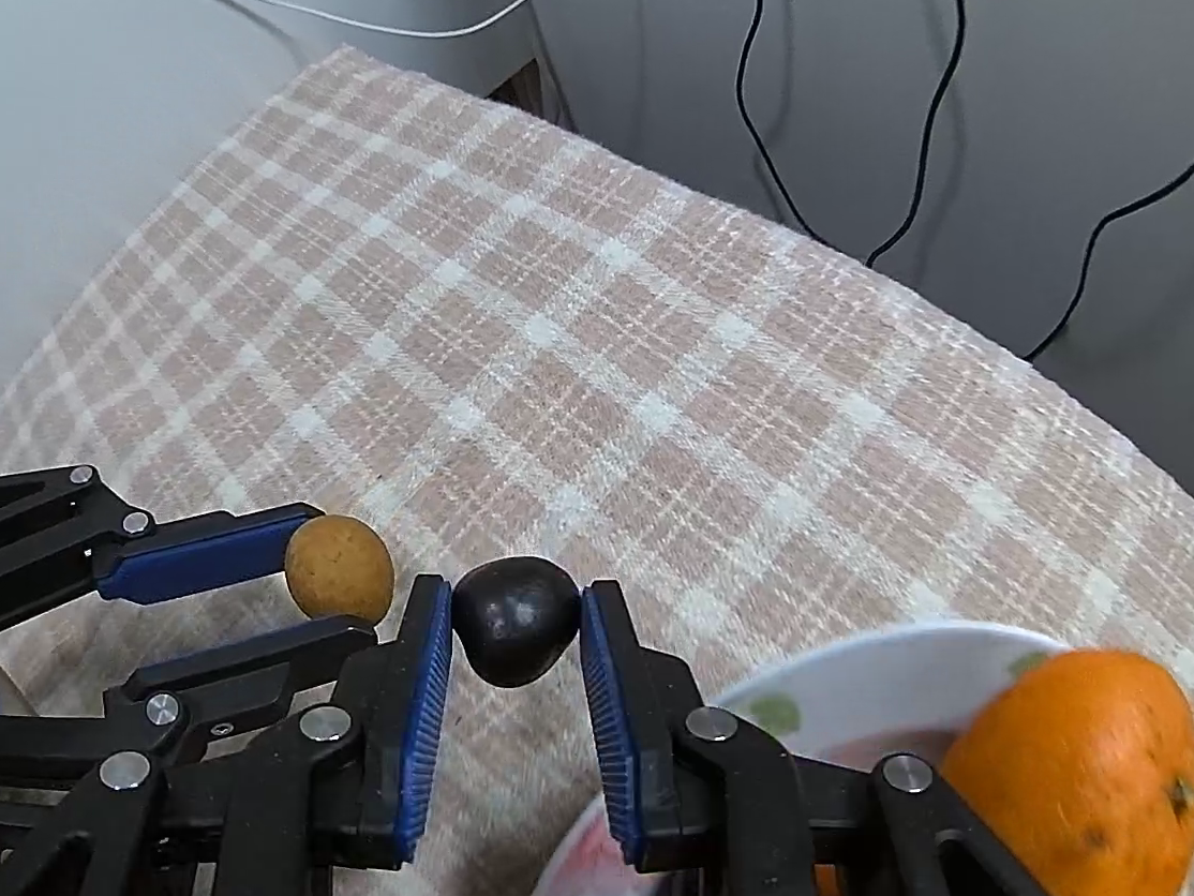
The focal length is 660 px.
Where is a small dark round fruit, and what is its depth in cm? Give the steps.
Location: (512, 608)
Opposite edges: (493, 560), (544, 673)
Apparent size = √((544 − 493)² + (673 − 560)²) = 124 px
True size ≈ 2.4 cm
Distance from the camera = focal length × true size ÷ apparent size = 660 × 2.4 ÷ 124 = 12.8 cm
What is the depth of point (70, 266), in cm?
31.7
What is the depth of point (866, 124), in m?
0.322
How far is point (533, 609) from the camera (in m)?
0.117
